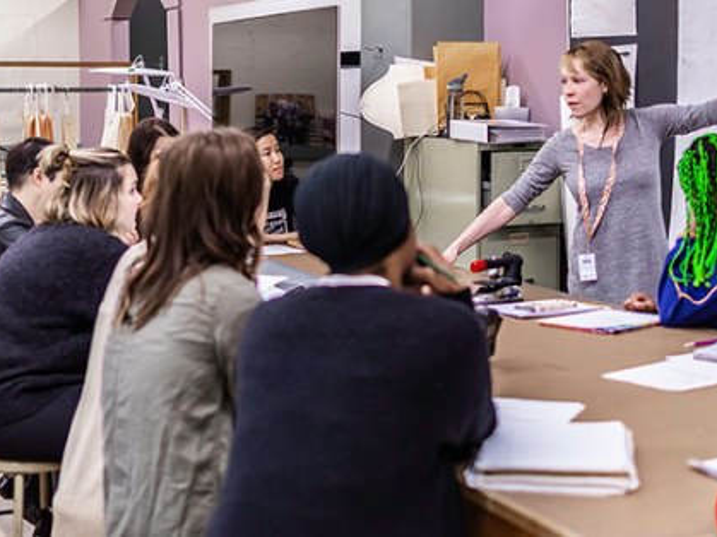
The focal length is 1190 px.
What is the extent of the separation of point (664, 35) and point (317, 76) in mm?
2406

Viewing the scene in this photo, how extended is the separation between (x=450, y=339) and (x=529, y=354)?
100 cm

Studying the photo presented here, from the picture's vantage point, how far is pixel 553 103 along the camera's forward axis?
197 inches

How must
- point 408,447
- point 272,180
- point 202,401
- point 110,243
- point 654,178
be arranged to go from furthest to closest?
point 272,180, point 654,178, point 110,243, point 202,401, point 408,447

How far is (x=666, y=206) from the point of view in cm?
423

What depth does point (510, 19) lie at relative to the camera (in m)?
5.27

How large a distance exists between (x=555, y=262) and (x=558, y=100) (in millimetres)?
676

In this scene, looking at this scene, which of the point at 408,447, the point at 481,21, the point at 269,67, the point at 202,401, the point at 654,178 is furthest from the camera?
the point at 269,67

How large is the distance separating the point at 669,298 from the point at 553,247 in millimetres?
2053

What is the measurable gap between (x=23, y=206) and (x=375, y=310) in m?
1.95

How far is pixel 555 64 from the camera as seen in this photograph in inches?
196

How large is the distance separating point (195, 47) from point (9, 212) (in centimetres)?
493

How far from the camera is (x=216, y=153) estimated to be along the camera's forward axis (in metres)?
2.02

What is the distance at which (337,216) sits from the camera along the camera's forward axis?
1.70 meters

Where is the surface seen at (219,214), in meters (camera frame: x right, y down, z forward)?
(-0.24, -0.09, 2.03)

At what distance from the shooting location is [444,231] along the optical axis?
16.8 feet

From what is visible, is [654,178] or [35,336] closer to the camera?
[35,336]

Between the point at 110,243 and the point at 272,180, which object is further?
the point at 272,180

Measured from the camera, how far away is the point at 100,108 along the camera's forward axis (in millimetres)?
9470

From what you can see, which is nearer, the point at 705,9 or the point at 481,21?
the point at 705,9

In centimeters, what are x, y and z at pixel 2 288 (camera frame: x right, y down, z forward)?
(-75, 4, 249)

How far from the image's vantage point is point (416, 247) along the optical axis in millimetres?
1830

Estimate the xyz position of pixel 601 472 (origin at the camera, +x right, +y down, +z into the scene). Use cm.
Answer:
(35, 30, 174)
